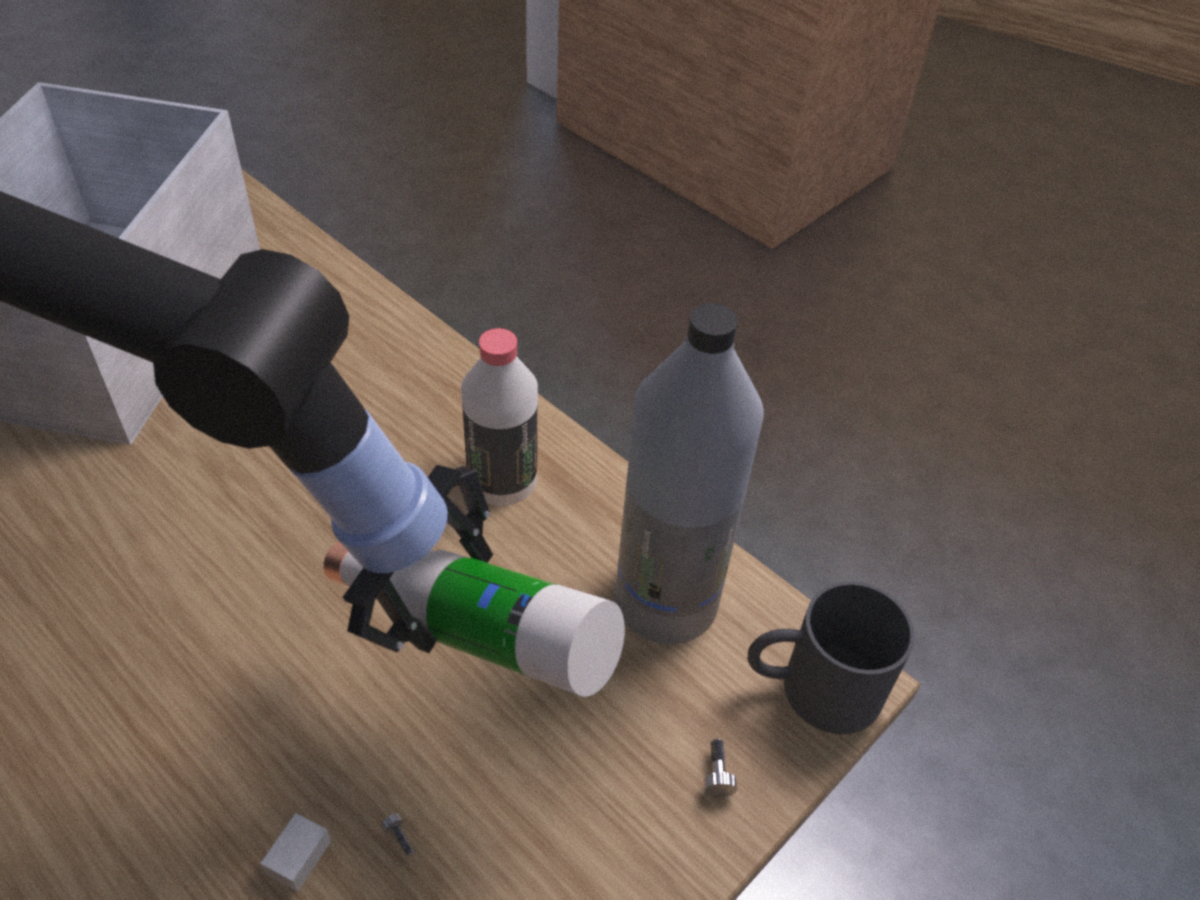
The picture puts the bolt near (395,828) at a depth of 74.9 cm.
The distance from the camera to pixel (97,735) comes out to 79.5 cm.
Checking pixel (530,562) against the bottle near (686,482), the farther from the camera turns out to be pixel (530,562).
